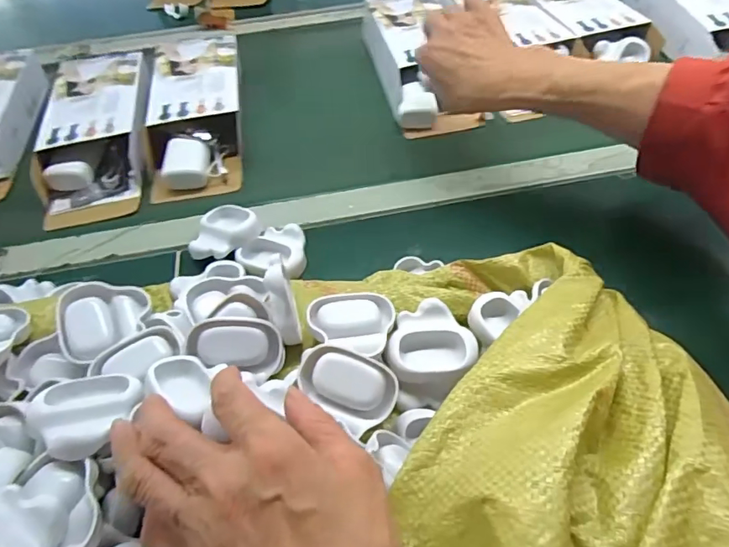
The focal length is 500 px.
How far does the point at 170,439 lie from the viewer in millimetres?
229

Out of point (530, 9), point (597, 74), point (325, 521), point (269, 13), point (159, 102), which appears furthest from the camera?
point (269, 13)

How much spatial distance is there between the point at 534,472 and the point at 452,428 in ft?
0.162

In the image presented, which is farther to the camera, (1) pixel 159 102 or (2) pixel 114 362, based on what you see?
(1) pixel 159 102

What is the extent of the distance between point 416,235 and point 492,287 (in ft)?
0.372

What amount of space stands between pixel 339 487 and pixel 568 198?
14.45 inches

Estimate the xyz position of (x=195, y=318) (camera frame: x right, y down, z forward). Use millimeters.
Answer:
(-129, 34, 380)

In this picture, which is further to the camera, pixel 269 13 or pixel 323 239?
pixel 269 13

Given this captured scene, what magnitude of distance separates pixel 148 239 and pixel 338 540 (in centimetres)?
36.4

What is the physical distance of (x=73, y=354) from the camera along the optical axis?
352 mm

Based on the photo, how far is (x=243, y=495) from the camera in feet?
0.682

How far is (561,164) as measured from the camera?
50.8 centimetres

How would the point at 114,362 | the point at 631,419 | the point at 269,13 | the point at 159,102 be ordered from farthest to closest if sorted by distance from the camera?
1. the point at 269,13
2. the point at 159,102
3. the point at 114,362
4. the point at 631,419

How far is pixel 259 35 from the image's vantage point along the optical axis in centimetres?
74.5

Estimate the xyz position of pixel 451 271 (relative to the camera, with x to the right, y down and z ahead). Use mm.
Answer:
(69, -2, 394)

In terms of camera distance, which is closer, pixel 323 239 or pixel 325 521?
pixel 325 521

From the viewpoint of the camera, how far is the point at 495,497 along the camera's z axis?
0.216 meters

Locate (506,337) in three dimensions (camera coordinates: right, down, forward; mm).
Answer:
(82, 37, 288)

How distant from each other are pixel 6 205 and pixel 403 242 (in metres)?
0.419

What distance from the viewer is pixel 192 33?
76.3cm

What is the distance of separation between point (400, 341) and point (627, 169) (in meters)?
0.313

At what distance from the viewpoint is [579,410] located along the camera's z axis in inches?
9.32

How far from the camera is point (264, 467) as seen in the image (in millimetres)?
208
